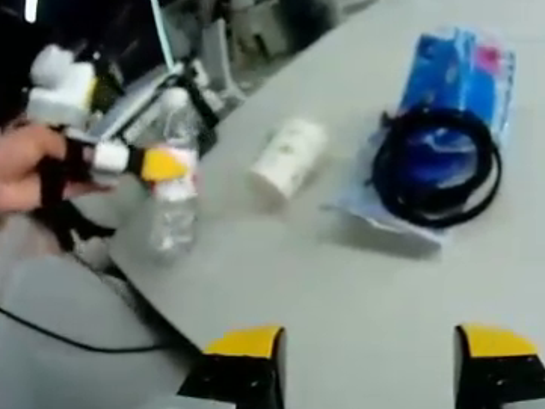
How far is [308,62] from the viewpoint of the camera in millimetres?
680

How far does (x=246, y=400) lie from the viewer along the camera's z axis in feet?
0.229

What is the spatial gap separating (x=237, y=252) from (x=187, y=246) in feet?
0.259

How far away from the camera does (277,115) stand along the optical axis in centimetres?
52.1

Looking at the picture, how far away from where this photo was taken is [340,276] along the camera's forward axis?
234 millimetres

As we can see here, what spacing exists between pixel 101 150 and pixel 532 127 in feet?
1.309

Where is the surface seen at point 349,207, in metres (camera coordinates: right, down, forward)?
(0.061, 0.002, 0.249)

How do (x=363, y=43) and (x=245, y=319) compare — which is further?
(x=363, y=43)

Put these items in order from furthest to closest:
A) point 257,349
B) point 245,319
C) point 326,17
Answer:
point 326,17 → point 245,319 → point 257,349

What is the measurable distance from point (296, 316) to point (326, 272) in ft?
0.138

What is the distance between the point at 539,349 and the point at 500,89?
0.233 meters

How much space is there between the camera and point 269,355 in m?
0.090

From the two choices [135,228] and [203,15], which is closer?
[135,228]

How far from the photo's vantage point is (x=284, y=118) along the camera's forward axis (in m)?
0.498

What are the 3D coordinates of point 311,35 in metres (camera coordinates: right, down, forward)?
(0.367, -1.958, 3.347)

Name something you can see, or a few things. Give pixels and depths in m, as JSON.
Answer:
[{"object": "cup", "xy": [287, 156], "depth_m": 0.309}]

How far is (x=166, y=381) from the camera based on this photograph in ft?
0.844

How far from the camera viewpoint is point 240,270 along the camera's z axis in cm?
29.8
